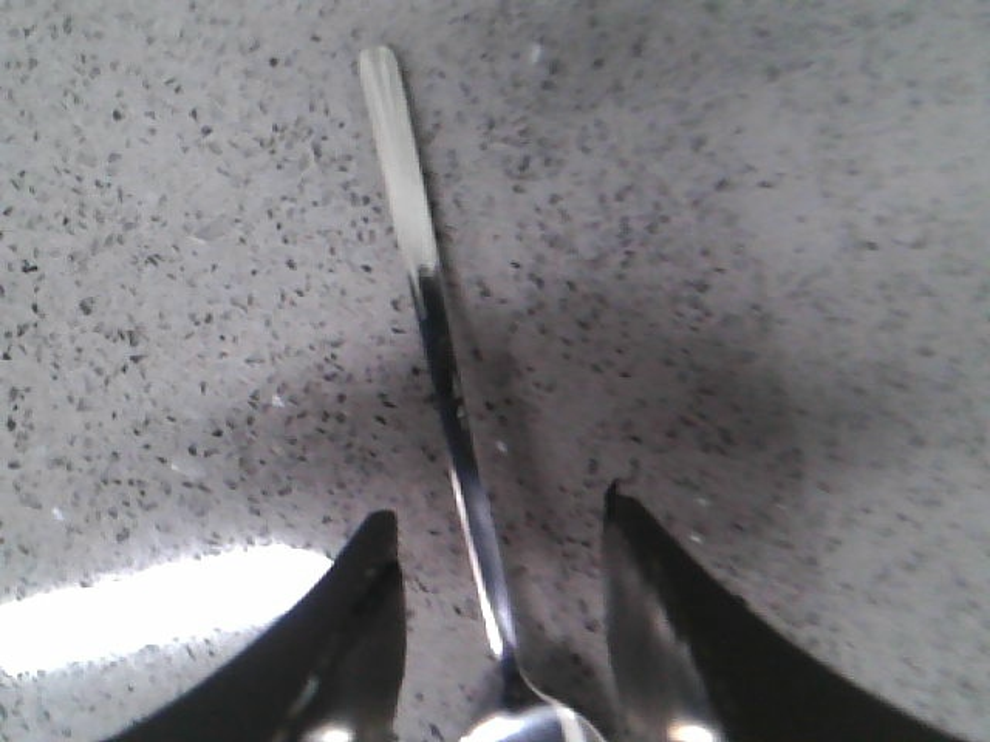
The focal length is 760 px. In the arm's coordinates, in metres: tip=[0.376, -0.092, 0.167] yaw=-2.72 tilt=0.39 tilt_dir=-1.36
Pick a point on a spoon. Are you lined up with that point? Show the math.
Spoon: pixel (523, 714)
Going straight down, the gripper lands at: (487, 501)
Error right in the image ≈ 0.007 m
Error up in the image ≈ -0.047 m
Image right, in the arm's axes = (cos(yaw), sin(yaw)) = (cos(-2.72), sin(-2.72)) = (-0.912, -0.409)
Image up, in the arm's axes = (-sin(yaw), cos(yaw)) = (0.409, -0.912)
Move = error right * image right + error up * image up = 0.007 * (-0.912, -0.409) + (-0.047) * (0.409, -0.912) = (-0.026, 0.040) m
Goal = tip + move = (0.376, -0.092) + (-0.026, 0.040) = (0.350, -0.052) m
Length of the move = sqrt((-0.026)^2 + 0.040^2) = 0.048 m
Lined up (within 0.02 m)? 0.048 >= 0.02, so no
